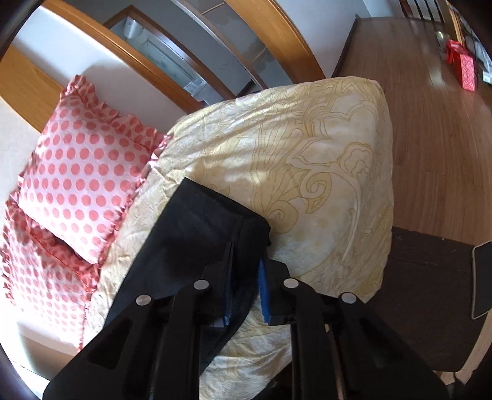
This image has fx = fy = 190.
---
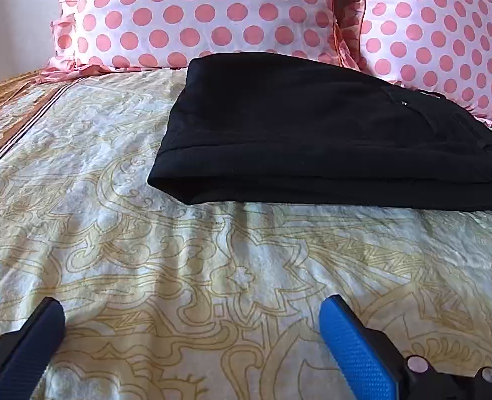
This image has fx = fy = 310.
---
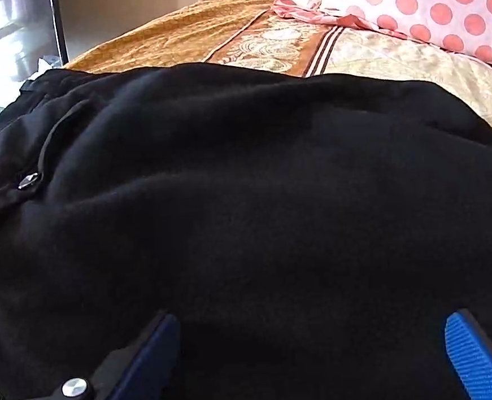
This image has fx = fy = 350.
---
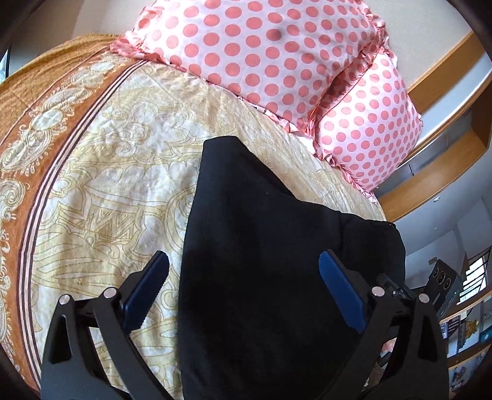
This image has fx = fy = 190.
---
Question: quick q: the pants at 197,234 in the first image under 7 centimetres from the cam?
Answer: Nope

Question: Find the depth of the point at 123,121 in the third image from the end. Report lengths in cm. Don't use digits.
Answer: Twenty-six centimetres

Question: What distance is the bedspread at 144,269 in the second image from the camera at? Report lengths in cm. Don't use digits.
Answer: Thirteen centimetres

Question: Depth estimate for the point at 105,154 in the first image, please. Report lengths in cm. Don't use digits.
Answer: Thirty-six centimetres

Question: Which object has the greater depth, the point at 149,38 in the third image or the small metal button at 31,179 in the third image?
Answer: The point at 149,38 in the third image

